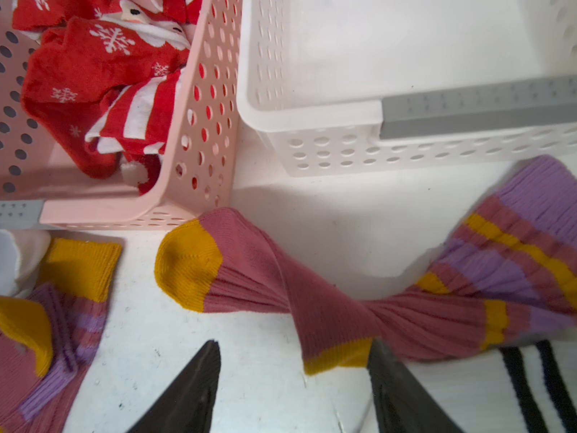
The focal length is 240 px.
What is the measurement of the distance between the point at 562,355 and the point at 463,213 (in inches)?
3.40

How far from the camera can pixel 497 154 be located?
0.500 feet

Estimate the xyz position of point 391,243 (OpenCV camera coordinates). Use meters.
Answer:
(0.070, 0.017, 0.164)

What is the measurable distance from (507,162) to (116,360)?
306 millimetres

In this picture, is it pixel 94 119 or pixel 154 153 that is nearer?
pixel 154 153

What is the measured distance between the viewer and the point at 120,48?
0.603 ft

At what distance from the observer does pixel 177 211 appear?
0.433 feet

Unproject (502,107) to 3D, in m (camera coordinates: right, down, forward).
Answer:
(0.083, -0.039, 0.092)

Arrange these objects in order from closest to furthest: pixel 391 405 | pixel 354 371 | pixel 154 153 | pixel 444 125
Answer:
pixel 391 405 → pixel 444 125 → pixel 354 371 → pixel 154 153

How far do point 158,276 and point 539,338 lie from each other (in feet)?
0.743

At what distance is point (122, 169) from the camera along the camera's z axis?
0.186m

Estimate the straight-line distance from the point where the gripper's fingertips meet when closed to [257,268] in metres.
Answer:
0.061

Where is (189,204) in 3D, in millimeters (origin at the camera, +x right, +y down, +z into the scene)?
(-54, -6, 134)

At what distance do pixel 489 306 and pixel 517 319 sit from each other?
0.013m

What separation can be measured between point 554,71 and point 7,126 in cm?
43.3

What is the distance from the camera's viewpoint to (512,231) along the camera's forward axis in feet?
0.479

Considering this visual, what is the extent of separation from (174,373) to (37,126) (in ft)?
0.812

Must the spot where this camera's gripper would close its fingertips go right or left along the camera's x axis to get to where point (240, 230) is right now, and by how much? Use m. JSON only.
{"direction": "left", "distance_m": 0.030}

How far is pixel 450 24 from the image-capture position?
0.197 meters

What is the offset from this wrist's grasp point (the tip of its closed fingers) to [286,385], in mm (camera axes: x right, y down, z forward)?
(-3, 49, 58)

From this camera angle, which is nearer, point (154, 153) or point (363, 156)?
point (363, 156)

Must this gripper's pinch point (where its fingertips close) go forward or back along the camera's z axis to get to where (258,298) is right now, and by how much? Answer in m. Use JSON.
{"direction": "forward", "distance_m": 0.066}

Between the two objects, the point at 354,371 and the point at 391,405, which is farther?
the point at 354,371

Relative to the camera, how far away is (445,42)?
0.194 metres

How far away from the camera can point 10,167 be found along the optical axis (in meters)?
0.215

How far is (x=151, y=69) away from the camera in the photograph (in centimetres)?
21.2

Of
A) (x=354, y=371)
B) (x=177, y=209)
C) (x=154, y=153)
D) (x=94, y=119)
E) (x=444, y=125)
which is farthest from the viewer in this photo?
(x=94, y=119)
